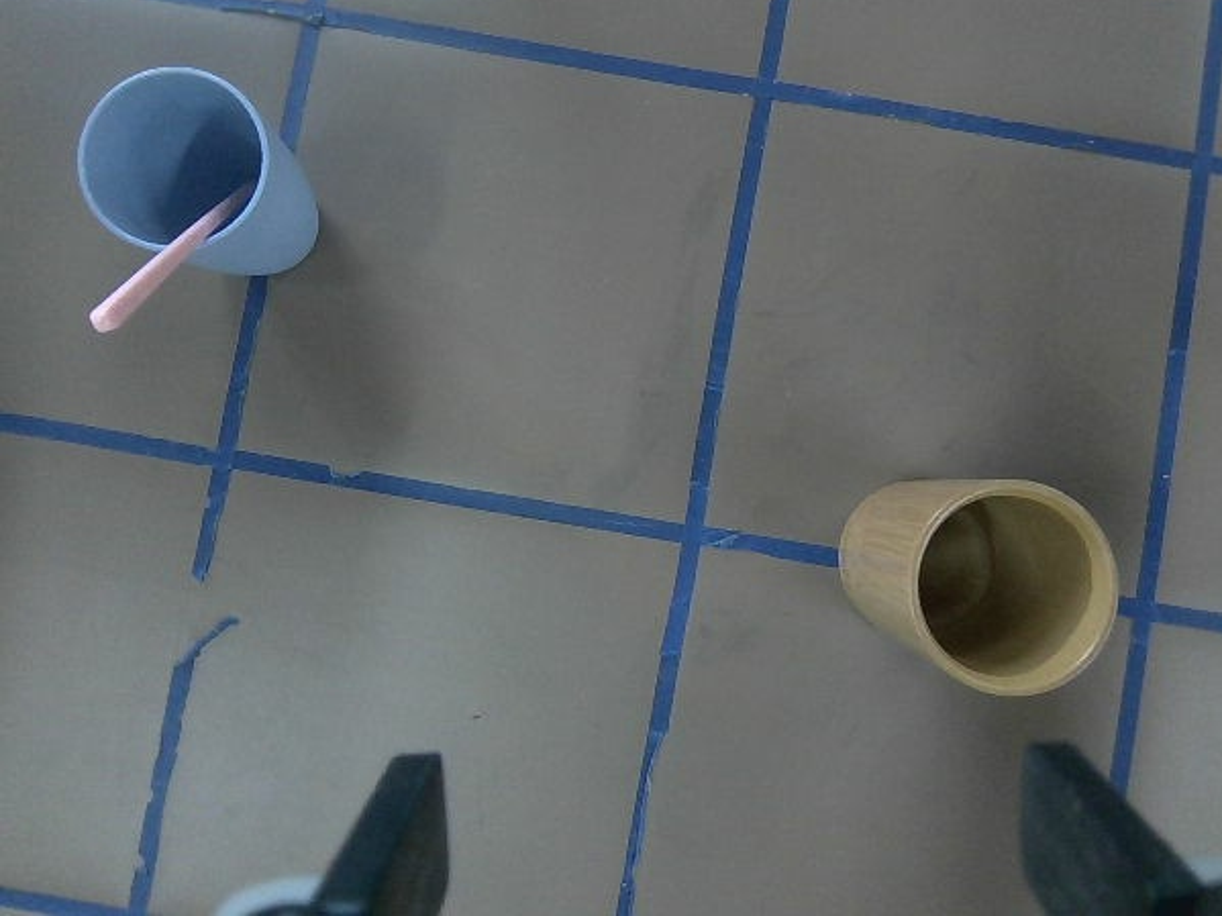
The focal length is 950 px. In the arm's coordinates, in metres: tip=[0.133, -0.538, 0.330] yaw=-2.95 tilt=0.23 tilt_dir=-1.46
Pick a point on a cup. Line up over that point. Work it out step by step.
Cup: at (990, 578)
Where the gripper would land: (673, 612)
Offset right in the image ~ 0.157 m
Offset up in the image ~ 0.014 m
Image right, in the arm's axes = (cos(yaw), sin(yaw)) = (cos(-2.95), sin(-2.95)) = (-0.982, -0.190)
Image up, in the arm's axes = (-sin(yaw), cos(yaw)) = (0.190, -0.982)
Move = offset right * image right + offset up * image up = 0.157 * (-0.982, -0.190) + 0.014 * (0.190, -0.982) = (-0.152, -0.044) m
New position = tip + move = (0.133, -0.538) + (-0.152, -0.044) = (-0.019, -0.582) m
Distance to move = sqrt((-0.152)**2 + (-0.044)**2) = 0.158 m
Lined up to begin with (within 0.02 m)? 0.158 >= 0.02, so no
